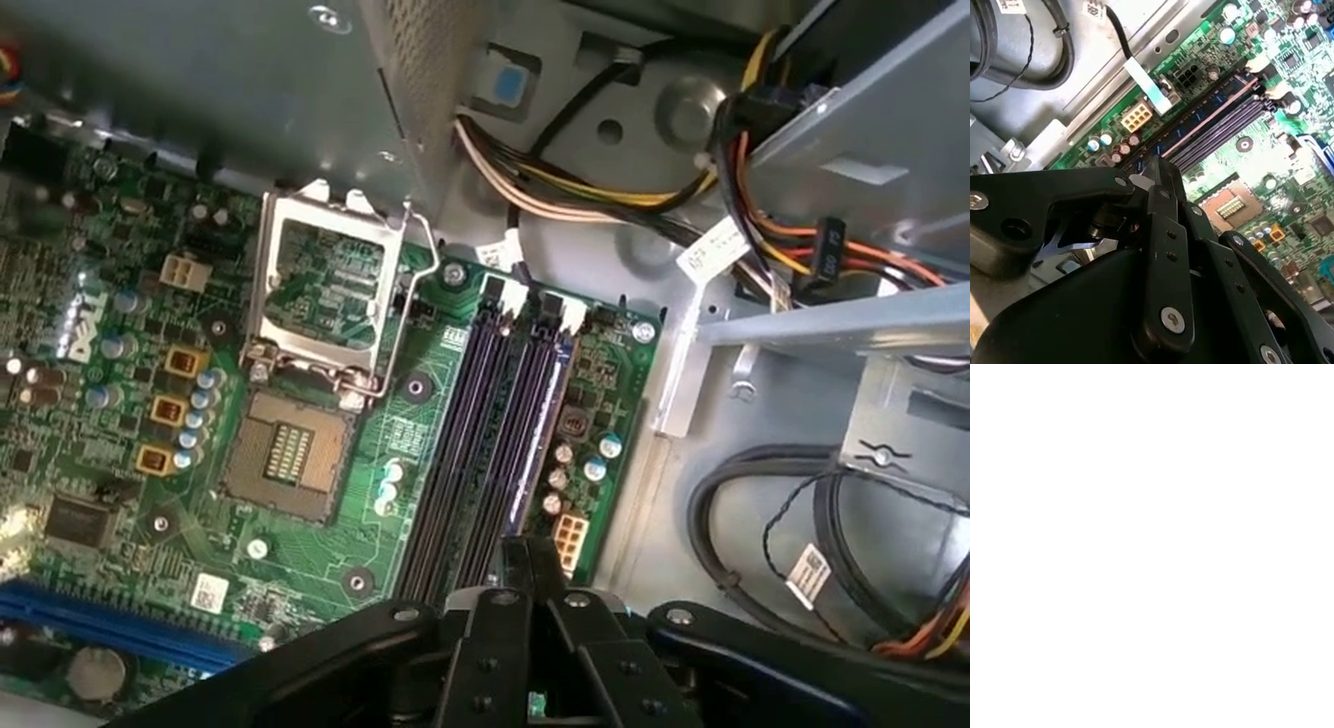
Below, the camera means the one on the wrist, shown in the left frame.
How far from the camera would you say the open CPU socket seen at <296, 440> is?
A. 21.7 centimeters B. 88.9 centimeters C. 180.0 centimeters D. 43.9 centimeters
A
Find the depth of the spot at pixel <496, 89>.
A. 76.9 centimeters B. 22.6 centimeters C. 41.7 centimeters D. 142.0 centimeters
B
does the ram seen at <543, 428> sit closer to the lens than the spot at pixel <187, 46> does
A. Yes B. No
B
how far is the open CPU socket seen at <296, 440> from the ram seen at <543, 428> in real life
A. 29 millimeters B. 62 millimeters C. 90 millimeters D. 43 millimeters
C
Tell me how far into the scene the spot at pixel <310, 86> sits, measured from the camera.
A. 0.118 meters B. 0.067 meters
A
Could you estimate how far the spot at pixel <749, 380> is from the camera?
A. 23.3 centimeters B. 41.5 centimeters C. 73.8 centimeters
A
